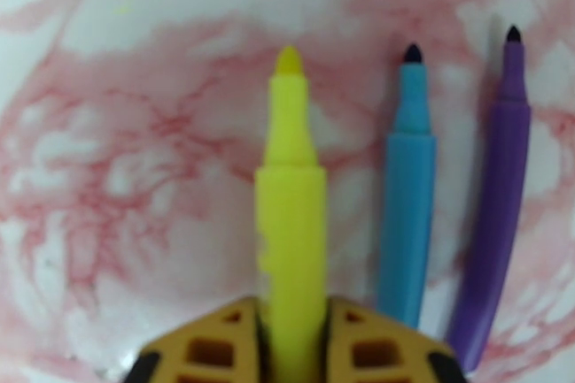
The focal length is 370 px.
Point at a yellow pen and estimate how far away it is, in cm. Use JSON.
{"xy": [291, 180], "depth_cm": 7.6}
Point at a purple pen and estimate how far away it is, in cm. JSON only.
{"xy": [509, 115], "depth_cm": 9.8}
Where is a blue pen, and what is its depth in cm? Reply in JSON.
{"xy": [411, 153], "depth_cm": 9.6}
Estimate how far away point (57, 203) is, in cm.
10.7
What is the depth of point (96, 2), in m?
0.105
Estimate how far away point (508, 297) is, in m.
0.112
